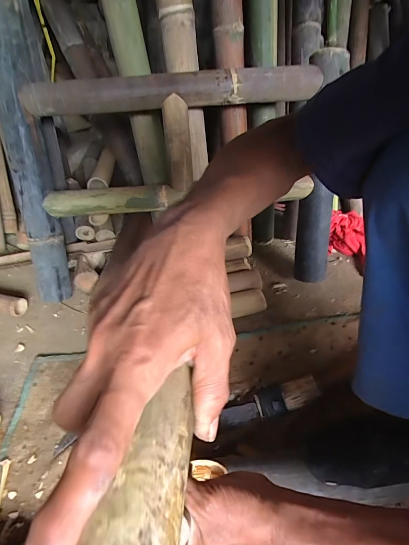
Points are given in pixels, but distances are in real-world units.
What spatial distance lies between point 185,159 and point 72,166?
2.007 feet

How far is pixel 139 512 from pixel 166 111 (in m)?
0.674

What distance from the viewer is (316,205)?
706mm

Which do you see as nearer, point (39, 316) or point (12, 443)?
point (12, 443)

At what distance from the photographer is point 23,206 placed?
0.668 m

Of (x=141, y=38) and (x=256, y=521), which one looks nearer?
(x=256, y=521)

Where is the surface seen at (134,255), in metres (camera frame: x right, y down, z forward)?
(-0.047, -0.011, 0.210)

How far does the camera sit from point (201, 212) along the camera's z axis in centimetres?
21.5

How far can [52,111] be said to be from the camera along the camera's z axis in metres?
0.627

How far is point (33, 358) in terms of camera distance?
0.668m

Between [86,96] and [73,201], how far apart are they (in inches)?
8.32

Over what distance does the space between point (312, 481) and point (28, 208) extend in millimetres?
723

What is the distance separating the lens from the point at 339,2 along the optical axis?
2.847ft

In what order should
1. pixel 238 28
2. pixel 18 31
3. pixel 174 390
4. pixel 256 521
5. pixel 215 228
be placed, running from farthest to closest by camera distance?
pixel 238 28
pixel 18 31
pixel 256 521
pixel 215 228
pixel 174 390

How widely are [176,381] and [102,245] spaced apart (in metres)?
0.682

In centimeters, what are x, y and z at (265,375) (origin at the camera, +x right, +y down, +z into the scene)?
(12.1, 20.5, 61.5)

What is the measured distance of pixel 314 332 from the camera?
2.238 ft

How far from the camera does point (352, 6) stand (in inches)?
35.88

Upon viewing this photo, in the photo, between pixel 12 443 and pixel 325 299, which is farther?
pixel 325 299

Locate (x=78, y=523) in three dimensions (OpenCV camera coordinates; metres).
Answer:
(-0.051, 0.101, 0.124)

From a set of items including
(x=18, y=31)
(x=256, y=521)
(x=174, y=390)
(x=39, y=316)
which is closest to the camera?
(x=174, y=390)

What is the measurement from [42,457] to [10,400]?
143 mm

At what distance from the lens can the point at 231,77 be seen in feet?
2.039
